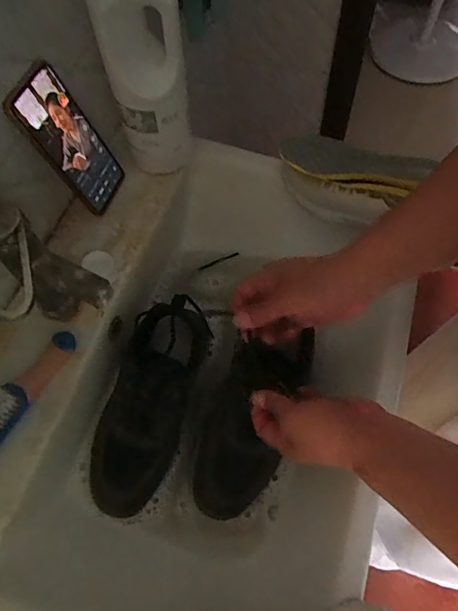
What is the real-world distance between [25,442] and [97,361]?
4.50 inches

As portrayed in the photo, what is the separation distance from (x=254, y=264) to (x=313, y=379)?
8.87 inches

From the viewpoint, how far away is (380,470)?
12.49 inches

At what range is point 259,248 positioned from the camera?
2.208ft

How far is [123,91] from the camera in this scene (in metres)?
0.483

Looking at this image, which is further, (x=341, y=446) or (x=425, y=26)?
(x=425, y=26)

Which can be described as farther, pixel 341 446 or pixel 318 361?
pixel 318 361

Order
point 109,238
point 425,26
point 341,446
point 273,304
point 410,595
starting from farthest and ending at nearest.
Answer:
point 425,26, point 410,595, point 109,238, point 273,304, point 341,446

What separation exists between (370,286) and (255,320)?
110 millimetres

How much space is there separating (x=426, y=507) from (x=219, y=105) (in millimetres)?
1003

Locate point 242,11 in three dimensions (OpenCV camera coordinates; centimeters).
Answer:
(2.5, -54.9, 78.4)

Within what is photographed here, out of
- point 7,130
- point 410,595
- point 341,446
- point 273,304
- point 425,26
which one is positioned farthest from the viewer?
point 425,26

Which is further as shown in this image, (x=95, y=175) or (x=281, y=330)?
(x=95, y=175)

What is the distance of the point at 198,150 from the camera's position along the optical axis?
579mm

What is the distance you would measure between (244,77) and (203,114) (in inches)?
5.19

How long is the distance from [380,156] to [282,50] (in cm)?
58.0

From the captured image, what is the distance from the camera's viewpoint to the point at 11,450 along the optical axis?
44.5 cm

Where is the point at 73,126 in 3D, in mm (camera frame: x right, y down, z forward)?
(-183, -210, 501)

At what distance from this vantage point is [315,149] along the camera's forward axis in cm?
56.0

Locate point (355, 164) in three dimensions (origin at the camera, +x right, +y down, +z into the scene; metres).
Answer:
(0.158, -0.175, 0.523)

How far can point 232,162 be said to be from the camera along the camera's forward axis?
0.601 meters

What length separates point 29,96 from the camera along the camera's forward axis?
443 millimetres

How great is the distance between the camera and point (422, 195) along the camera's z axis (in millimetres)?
344
